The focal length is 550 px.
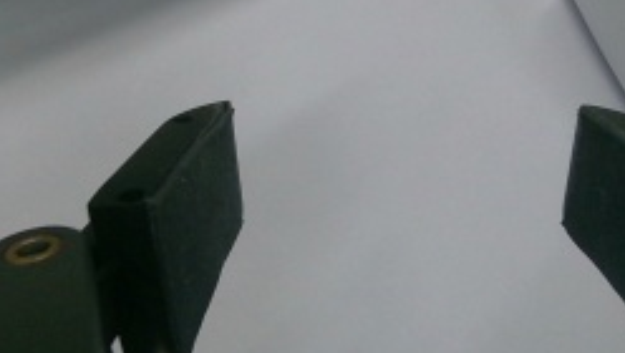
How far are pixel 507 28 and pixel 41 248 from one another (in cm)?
24.9

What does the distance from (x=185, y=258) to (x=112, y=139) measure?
5.30 inches

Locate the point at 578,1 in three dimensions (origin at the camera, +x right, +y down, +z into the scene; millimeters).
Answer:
(141, -93, 274)

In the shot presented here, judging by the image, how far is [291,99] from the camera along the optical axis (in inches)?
8.97

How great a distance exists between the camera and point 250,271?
0.195 m

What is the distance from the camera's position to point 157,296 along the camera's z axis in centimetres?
8.0

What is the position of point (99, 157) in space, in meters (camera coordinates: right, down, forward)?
(-0.075, -0.007, 0.203)

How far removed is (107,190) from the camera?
3.14 inches

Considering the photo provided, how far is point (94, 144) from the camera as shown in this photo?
0.673 feet

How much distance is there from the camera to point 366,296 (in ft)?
0.650

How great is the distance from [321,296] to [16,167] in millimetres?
113

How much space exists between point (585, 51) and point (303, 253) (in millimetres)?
188

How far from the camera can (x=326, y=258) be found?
7.95 inches

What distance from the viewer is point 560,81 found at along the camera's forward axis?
261mm

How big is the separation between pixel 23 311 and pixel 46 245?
0.014 metres

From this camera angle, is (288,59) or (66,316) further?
(288,59)

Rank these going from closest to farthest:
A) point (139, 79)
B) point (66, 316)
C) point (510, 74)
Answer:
point (66, 316) → point (139, 79) → point (510, 74)

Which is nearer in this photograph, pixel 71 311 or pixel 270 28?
pixel 71 311

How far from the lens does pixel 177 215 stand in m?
0.083

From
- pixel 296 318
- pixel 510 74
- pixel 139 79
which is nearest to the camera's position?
pixel 296 318

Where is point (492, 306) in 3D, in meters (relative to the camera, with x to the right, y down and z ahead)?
(0.069, 0.049, 0.204)

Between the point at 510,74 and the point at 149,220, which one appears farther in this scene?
the point at 510,74

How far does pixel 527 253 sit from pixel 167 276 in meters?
0.175
